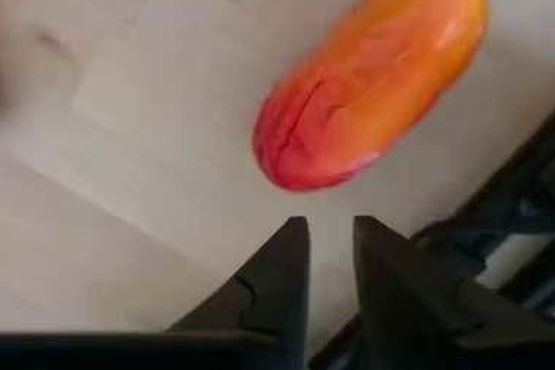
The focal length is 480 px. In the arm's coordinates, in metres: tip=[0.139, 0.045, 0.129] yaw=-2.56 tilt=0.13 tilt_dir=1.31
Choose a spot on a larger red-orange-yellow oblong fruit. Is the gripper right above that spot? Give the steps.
Larger red-orange-yellow oblong fruit: at (363, 87)
Spot straight below the gripper: (331, 106)
Offset right in the image ~ 0.011 m
Offset up in the image ~ 0.008 m
Image right, in the arm's axes = (cos(yaw), sin(yaw)) = (cos(-2.56), sin(-2.56)) = (-0.836, -0.549)
Image up, in the arm's axes = (-sin(yaw), cos(yaw)) = (0.549, -0.836)
Move = offset right * image right + offset up * image up = 0.011 * (-0.836, -0.549) + 0.008 * (0.549, -0.836) = (-0.005, -0.013) m
New position = tip + move = (0.139, 0.045) + (-0.005, -0.013) = (0.134, 0.032) m
Length of the move = sqrt((-0.005)**2 + (-0.013)**2) = 0.014 m
Lined up (within 0.02 m)? 0.014 < 0.02, so yes
